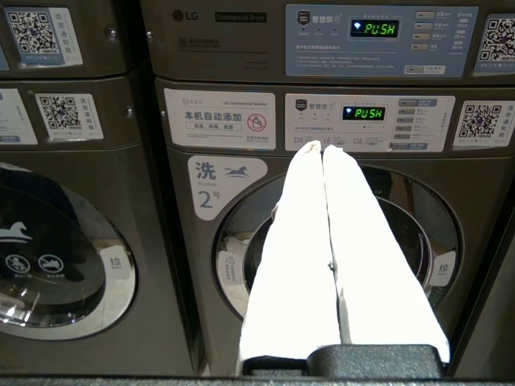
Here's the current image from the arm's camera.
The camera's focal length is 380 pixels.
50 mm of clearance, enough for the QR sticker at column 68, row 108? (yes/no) no
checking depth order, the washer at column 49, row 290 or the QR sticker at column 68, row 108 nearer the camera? Pretty sure it's the QR sticker.
